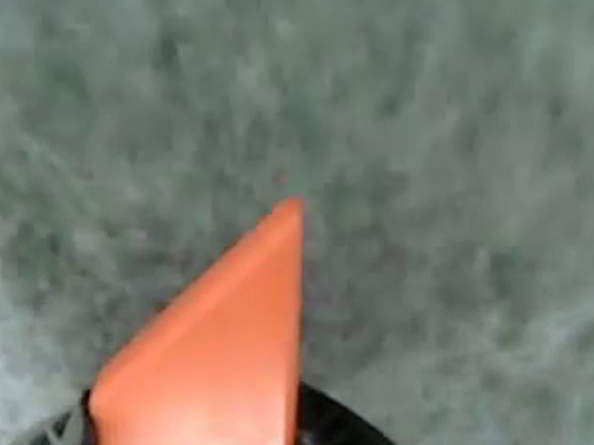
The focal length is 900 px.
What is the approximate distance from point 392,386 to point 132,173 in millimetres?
48

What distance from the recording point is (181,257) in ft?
0.39

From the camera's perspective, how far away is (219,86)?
113 millimetres

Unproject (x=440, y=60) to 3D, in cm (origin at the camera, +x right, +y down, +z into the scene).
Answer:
(1.7, -1.9, 11.4)

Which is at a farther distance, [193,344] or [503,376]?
[503,376]

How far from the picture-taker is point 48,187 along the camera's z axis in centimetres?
11.5

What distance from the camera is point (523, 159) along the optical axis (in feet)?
0.39

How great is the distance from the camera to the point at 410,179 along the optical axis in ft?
0.39

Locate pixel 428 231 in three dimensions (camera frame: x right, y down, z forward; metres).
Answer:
(0.017, 0.001, 0.122)

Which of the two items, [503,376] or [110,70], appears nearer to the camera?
[110,70]

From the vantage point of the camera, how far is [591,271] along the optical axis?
0.417 feet

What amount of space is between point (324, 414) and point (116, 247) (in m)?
0.04

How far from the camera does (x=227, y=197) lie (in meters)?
0.12

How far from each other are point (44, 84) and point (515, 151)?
60 mm

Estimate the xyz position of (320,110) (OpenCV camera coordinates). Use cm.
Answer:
(0.3, -1.4, 11.5)

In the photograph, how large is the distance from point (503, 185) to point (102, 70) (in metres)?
0.05

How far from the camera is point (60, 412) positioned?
0.414ft

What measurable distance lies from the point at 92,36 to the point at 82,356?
0.144 feet

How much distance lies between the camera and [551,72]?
11.5 cm
